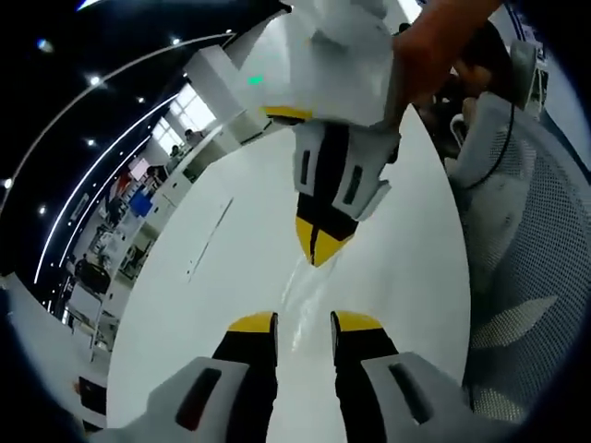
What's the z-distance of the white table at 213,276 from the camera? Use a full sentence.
The white table at 213,276 appears at a camera distance of 40.7 centimetres.
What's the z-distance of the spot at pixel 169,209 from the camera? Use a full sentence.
The spot at pixel 169,209 appears at a camera distance of 200.8 centimetres.
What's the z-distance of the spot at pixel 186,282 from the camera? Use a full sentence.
The spot at pixel 186,282 appears at a camera distance of 45.1 centimetres.
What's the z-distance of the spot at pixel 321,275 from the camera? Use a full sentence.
The spot at pixel 321,275 appears at a camera distance of 28.2 centimetres.
